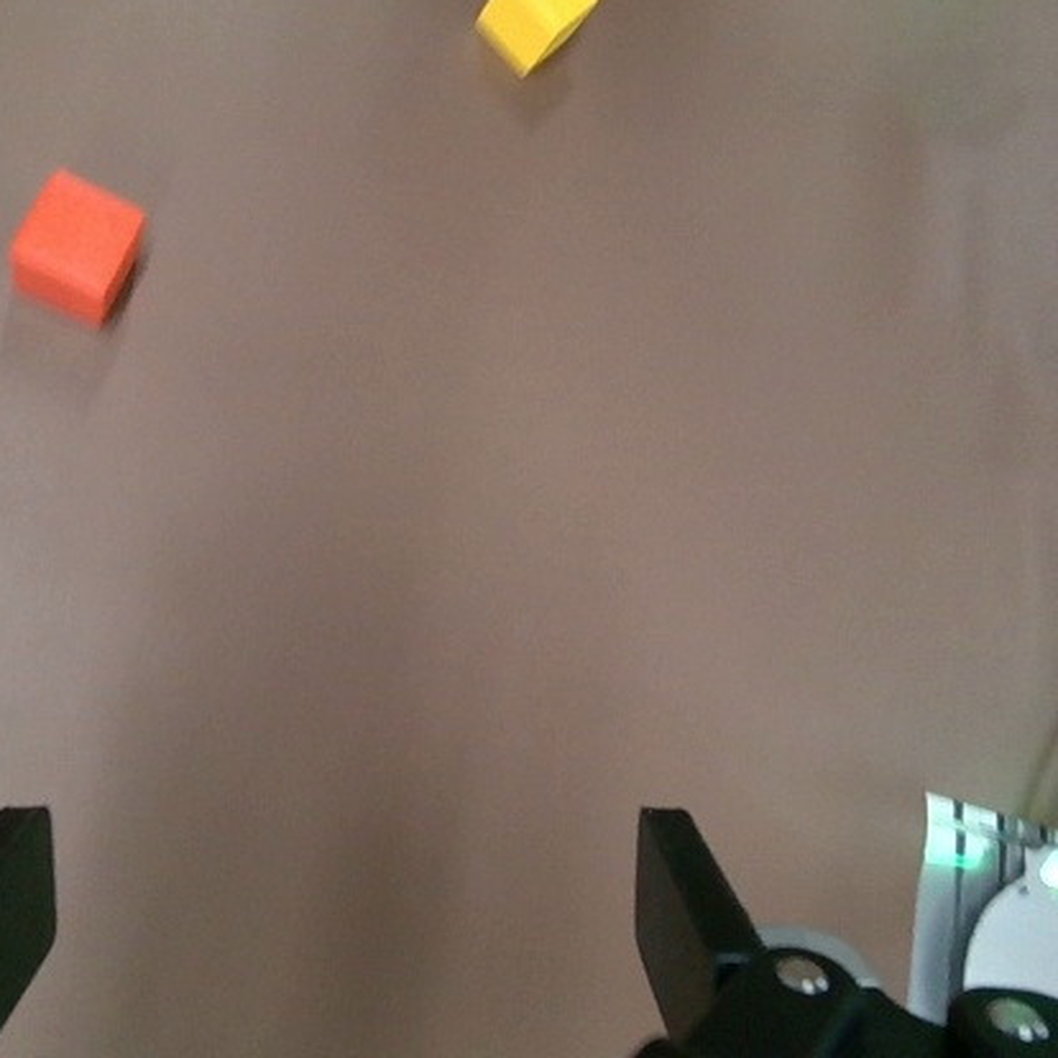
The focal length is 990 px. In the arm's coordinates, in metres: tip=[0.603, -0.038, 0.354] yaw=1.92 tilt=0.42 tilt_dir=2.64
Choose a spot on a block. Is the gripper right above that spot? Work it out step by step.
Block: pixel (77, 241)
Going straight down, the gripper lands at: (167, 708)
Error right in the picture ≈ -0.052 m
Error up in the picture ≈ 0.226 m
Picture right, in the arm's axes = (cos(yaw), sin(yaw)) = (cos(1.92), sin(1.92)) = (-0.342, 0.940)
Picture up, in the arm's axes = (-sin(yaw), cos(yaw)) = (-0.940, -0.342)
Move = error right × picture right + error up × picture up = -0.052 × (-0.342, 0.940) + 0.226 × (-0.940, -0.342) = (-0.195, -0.126) m
Goal = tip + move = (0.603, -0.038) + (-0.195, -0.126) = (0.408, -0.164) m
Distance to move = √((-0.195)² + (-0.126)²) = 0.232 m
Lined up (within 0.02 m)? 0.232 ≥ 0.02, so no
